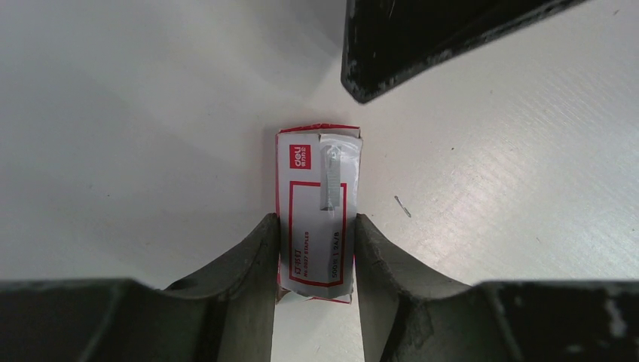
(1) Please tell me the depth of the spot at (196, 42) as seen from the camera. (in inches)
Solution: Around 5.6 in.
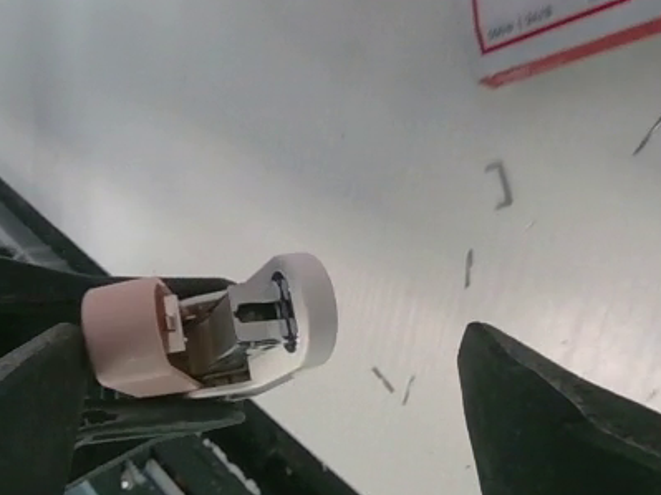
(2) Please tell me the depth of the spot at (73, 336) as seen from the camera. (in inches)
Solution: Around 5.2 in.
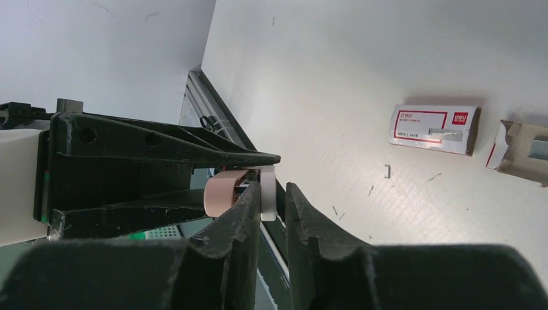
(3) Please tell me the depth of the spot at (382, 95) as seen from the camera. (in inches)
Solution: Around 11.3 in.
